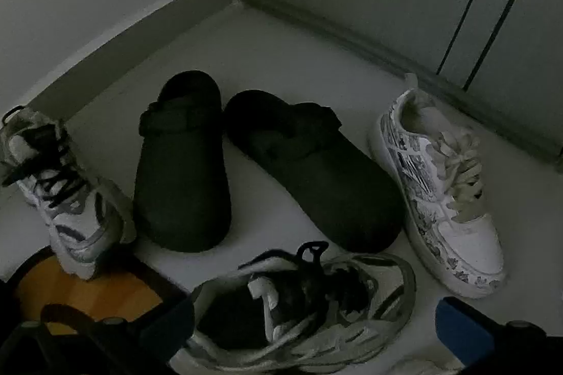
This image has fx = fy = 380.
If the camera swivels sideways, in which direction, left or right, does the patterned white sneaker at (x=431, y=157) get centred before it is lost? right
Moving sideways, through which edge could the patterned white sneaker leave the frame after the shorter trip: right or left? right
